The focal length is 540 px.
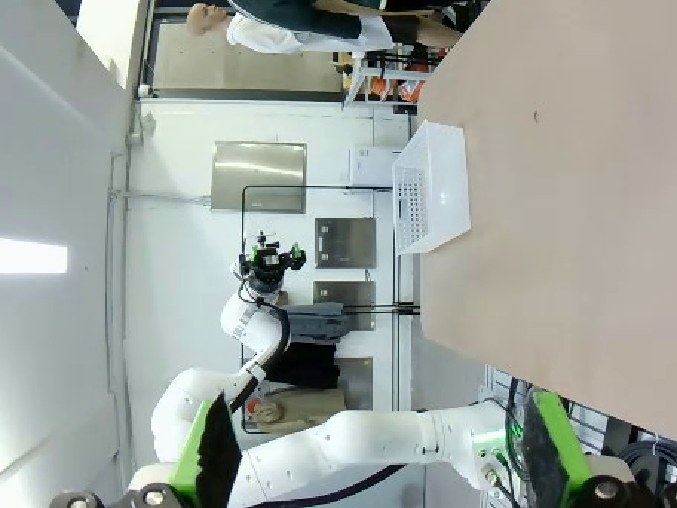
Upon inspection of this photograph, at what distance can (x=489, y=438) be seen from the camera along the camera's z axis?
100.2 centimetres

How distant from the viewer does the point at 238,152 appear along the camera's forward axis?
4.071m

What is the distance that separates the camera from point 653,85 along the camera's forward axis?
1.395 feet

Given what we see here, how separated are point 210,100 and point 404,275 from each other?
2069 millimetres

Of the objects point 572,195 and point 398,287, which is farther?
point 398,287

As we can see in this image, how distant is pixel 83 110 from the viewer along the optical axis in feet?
9.621

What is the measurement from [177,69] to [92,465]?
10.204 feet

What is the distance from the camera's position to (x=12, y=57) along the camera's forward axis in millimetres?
1991

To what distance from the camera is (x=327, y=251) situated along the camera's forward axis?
13.513 ft

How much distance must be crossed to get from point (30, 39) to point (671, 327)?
8.744 feet

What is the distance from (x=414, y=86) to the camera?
329.9 cm

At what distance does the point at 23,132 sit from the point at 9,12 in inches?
23.44

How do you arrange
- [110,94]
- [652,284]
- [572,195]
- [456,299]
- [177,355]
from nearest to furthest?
[652,284] → [572,195] → [456,299] → [110,94] → [177,355]

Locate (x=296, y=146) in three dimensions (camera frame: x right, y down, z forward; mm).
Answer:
(-332, -831, 4126)

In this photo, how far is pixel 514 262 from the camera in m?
0.741

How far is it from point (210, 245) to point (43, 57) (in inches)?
79.75

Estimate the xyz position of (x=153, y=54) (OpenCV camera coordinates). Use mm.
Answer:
(-1558, -1648, 4124)

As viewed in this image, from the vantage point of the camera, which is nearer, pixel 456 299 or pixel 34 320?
pixel 456 299

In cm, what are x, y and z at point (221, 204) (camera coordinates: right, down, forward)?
(-88.8, -37.4, 403.6)

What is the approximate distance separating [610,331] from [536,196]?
0.233m

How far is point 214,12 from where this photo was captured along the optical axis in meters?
2.244

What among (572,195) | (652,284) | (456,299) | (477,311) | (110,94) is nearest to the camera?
(652,284)

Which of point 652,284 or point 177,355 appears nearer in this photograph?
point 652,284
